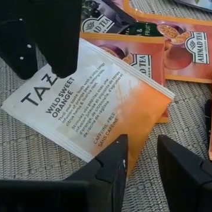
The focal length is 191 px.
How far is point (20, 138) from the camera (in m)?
0.10
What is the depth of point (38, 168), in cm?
9.7
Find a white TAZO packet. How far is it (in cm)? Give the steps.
Position in the image: (87, 109)
Endpoints: (37, 71), (147, 137)
Apparent span = √((147 − 37)² + (137 − 71)²) = 128 px
True span ≈ 7.8 cm
Depth = focal length × true span ÷ apparent span = 191 × 7.8 ÷ 128 = 11.6 cm
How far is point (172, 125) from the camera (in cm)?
11.8
